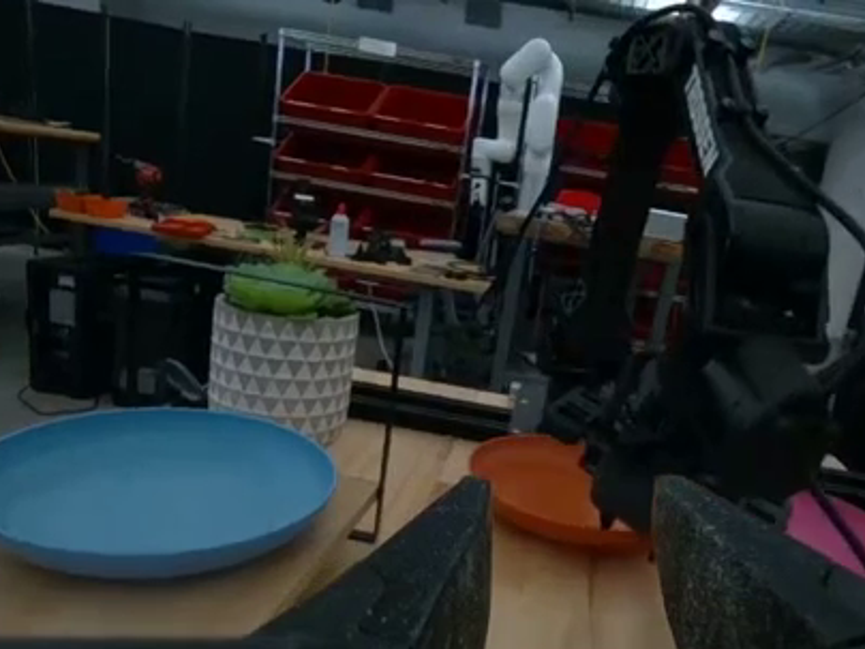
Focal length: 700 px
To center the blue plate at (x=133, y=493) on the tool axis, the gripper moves 26.1 centimeters to the left and 15.8 centimeters down.
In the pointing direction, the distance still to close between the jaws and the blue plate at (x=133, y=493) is 29.8 centimeters.
